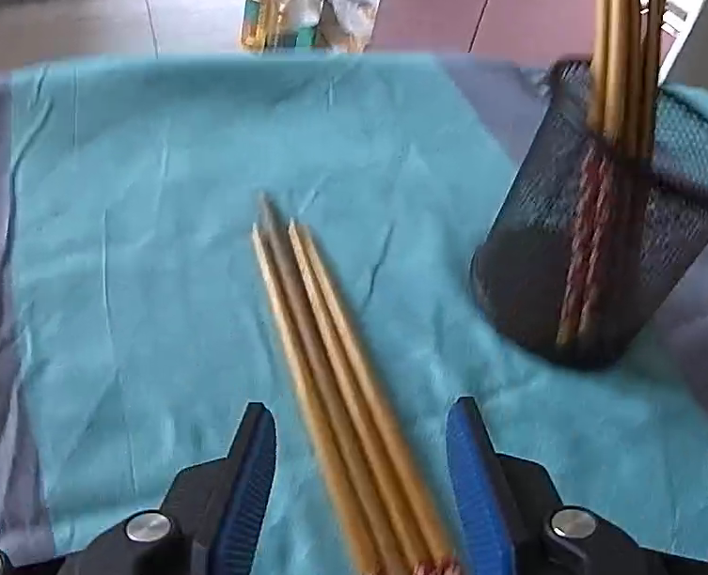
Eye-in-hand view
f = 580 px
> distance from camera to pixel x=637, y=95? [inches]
Measured from the camera, pixel x=637, y=95 is 6.9 in away.
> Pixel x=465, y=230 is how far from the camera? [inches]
The distance between the lens and pixel x=465, y=230 is 10.1 in.
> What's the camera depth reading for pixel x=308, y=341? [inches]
The camera is separated from pixel x=308, y=341 by 7.7 in.
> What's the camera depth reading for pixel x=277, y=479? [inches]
Pixel x=277, y=479 is at a depth of 6.4 in.
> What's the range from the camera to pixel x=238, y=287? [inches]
From where the picture was taken, pixel x=238, y=287 is about 8.2 in away.
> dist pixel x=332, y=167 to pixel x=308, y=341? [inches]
distance from pixel x=332, y=167 to pixel x=308, y=341 is roughly 4.0 in
